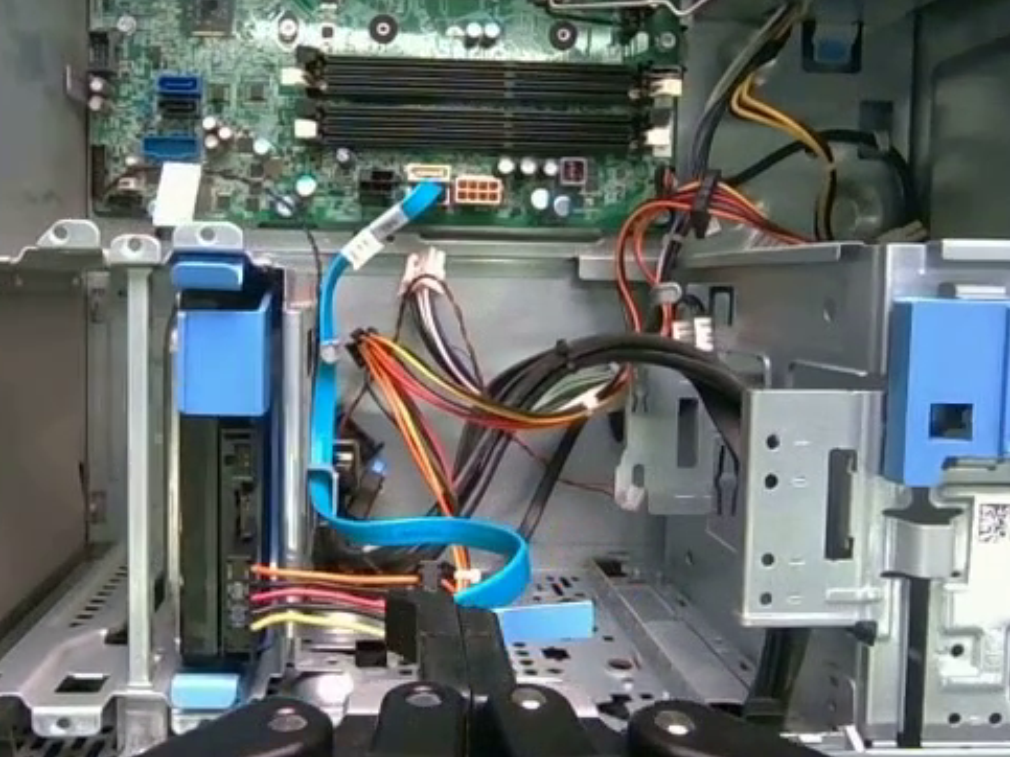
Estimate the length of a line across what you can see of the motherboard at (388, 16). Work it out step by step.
Physical span ≈ 24.1 cm
Opposite edges: (92, 11), (677, 22)
Apparent span = √((677 - 92)² + (22 - 11)²) = 585 px
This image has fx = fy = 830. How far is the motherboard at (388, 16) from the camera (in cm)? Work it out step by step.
Distance from the camera = focal length × physical span / apparent span = 830 × 24.1 / 585 = 34.2 cm
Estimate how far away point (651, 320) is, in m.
0.33
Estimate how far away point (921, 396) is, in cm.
19.7
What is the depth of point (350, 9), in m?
0.34
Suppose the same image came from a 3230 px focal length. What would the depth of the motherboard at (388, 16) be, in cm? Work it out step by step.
Distance from the camera = focal length × physical span / apparent span = 3230 × 24.1 / 585 = 133.1 cm
